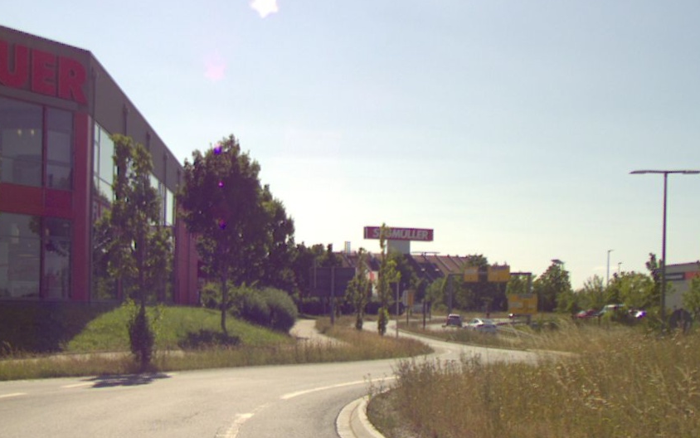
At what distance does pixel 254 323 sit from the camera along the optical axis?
44.7 meters

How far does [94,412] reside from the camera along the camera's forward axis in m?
11.6

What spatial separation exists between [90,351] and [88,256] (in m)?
10.6

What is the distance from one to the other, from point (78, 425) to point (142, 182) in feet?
39.0

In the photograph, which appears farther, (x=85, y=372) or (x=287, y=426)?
(x=85, y=372)

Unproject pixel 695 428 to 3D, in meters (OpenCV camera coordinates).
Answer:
(3.05, 1.85, 7.87)

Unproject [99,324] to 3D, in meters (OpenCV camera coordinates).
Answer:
(-9.07, 3.69, 28.92)

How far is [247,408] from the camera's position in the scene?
12089mm

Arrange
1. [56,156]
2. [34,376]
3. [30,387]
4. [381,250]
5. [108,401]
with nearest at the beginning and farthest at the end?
[108,401] < [30,387] < [34,376] < [56,156] < [381,250]

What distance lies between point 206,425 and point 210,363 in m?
12.4

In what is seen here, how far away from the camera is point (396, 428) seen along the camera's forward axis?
940 cm

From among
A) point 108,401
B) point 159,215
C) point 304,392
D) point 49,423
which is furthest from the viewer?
point 159,215

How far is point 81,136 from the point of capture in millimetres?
34801

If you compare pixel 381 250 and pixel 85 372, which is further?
pixel 381 250

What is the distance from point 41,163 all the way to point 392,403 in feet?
89.6

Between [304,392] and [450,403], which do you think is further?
[304,392]

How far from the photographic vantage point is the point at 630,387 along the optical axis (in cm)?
1071

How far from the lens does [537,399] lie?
35.2 feet

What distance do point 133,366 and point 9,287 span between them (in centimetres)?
1553

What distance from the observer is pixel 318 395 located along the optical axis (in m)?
14.3

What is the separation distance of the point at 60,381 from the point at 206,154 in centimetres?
1761

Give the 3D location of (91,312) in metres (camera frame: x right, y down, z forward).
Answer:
(-10.27, 3.57, 31.71)

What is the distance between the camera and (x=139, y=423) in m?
10.2
